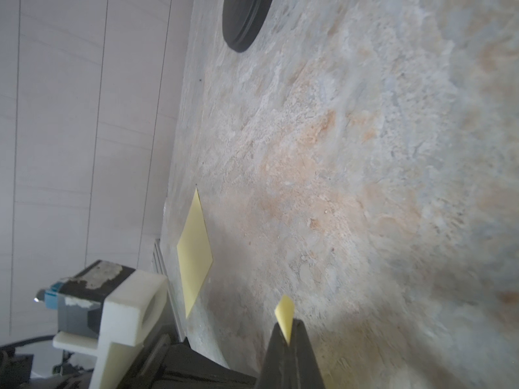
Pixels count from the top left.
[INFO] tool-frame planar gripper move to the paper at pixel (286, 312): left: 1 millimeter and up: 7 millimeters
